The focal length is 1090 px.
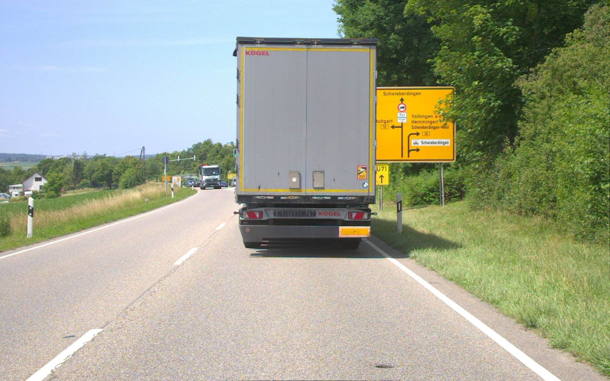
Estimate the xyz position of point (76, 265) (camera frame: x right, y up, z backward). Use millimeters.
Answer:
(-3943, -1372, -18947)

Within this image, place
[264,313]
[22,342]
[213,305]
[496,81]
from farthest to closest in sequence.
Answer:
[496,81] > [213,305] > [264,313] > [22,342]

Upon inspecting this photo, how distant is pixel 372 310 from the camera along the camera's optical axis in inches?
488

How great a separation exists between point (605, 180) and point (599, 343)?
11786 millimetres

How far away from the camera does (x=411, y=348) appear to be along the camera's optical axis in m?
9.85

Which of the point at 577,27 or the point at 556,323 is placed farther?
the point at 577,27

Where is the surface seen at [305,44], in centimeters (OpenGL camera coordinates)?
(5, 245, -1887)

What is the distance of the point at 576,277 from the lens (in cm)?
1529

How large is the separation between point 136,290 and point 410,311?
160 inches

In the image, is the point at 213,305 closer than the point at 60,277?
Yes

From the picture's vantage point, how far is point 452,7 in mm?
39247

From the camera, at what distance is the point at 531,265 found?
17.6m

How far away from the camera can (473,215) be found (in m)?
36.0

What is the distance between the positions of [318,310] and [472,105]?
23818 mm

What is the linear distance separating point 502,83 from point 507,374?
27.5 metres

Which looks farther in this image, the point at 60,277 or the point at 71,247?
the point at 71,247

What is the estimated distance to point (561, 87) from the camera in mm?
25933

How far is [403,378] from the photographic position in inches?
326

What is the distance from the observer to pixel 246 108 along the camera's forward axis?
18665 millimetres

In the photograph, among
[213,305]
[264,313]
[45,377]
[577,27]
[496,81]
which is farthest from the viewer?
[496,81]

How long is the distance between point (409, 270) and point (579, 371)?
29.9 feet

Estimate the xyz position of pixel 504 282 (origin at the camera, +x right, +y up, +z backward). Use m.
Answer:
(2.68, -1.27, -14.46)

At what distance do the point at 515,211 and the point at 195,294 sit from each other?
2060 cm
